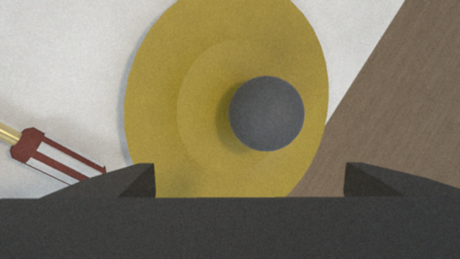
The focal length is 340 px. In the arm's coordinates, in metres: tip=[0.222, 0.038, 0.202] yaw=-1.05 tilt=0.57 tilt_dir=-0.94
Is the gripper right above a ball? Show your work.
Ball: at (266, 114)
Spot straight below the gripper: (148, 126)
Error right in the image ≈ 0.072 m
Error up in the image ≈ 0.009 m
Image right, in the arm's axes = (cos(yaw), sin(yaw)) = (cos(-1.05), sin(-1.05)) = (0.498, -0.867)
Image up, in the arm's axes = (-sin(yaw), cos(yaw)) = (0.867, 0.498)
Move = error right × image right + error up × image up = 0.072 × (0.498, -0.867) + 0.009 × (0.867, 0.498) = (0.044, -0.058) m
New position = tip + move = (0.222, 0.038) + (0.044, -0.058) = (0.266, -0.020) m
Distance to move = √(0.044² + (-0.058)²) = 0.073 m
Lined up (within 0.02 m)? 0.073 ≥ 0.02, so no
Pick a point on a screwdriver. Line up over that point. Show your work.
Screwdriver: at (50, 155)
Spot straight below the gripper: (148, 126)
Error right in the image ≈ -0.066 m
Error up in the image ≈ -0.008 m
Image right, in the arm's axes = (cos(yaw), sin(yaw)) = (cos(-1.05), sin(-1.05)) = (0.498, -0.867)
Image up, in the arm's axes = (-sin(yaw), cos(yaw)) = (0.867, 0.498)
Move = error right × image right + error up × image up = -0.066 × (0.498, -0.867) + (-0.008) × (0.867, 0.498) = (-0.040, 0.053) m
New position = tip + move = (0.222, 0.038) + (-0.040, 0.053) = (0.182, 0.091) m
Distance to move = √((-0.040)² + 0.053²) = 0.066 m
Already lined up (within 0.02 m)? 0.066 ≥ 0.02, so no
